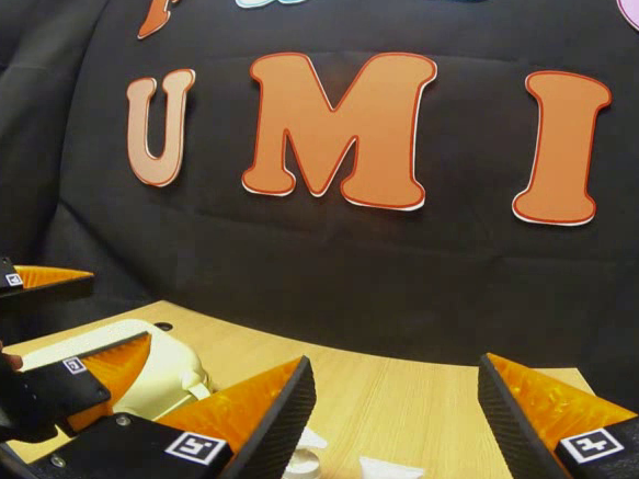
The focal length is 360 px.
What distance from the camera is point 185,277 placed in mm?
846

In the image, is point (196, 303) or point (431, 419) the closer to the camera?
point (431, 419)

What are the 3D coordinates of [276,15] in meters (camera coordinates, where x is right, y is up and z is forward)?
(-0.117, 0.517, 0.593)

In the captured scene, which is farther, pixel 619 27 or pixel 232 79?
pixel 232 79

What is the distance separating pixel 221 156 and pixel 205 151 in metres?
0.048

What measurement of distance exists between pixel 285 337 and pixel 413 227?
0.422 metres

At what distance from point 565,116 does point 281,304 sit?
69.7 cm

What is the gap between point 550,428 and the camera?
76mm

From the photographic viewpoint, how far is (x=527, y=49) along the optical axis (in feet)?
1.412

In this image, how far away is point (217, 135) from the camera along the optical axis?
0.700 m

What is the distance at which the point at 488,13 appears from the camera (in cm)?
43.7

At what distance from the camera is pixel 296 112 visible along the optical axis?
2.028 feet

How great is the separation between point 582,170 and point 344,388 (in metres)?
0.618

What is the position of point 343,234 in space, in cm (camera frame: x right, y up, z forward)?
(4.4, 1.1, 65.1)

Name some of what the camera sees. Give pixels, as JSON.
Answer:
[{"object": "pump bottle", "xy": [304, 476]}, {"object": "suitcase", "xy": [169, 372]}]

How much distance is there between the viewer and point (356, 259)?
0.657m

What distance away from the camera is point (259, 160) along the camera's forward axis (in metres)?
0.674
